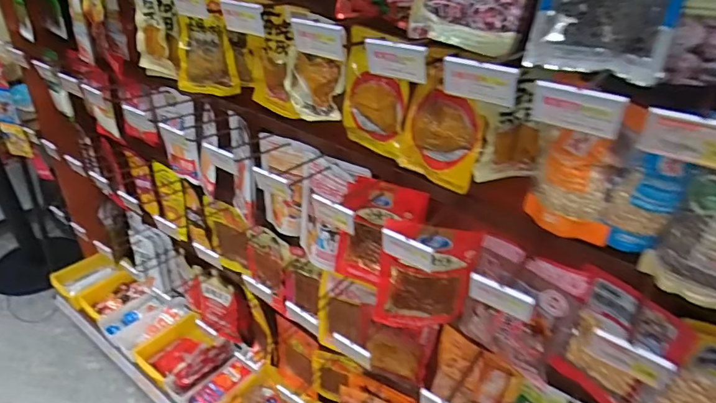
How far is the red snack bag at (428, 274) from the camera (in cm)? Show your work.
Opposite edges: (434, 226), (417, 327)
Real span ≈ 18.4 cm
Span in pixels = √((434 − 417)² + (327 − 226)²) = 102 px
Focal length ≈ 470 px
Depth = focal length × real span ÷ span in pixels = 470 × 18.4 ÷ 102 = 84.8 cm
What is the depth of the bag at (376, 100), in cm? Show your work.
Opposite edges: (386, 33), (373, 151)
Real span ≈ 20.5 cm
Span in pixels = √((386 − 373)² + (151 − 33)²) = 119 px
Depth = focal length × real span ÷ span in pixels = 470 × 20.5 ÷ 119 = 81.0 cm
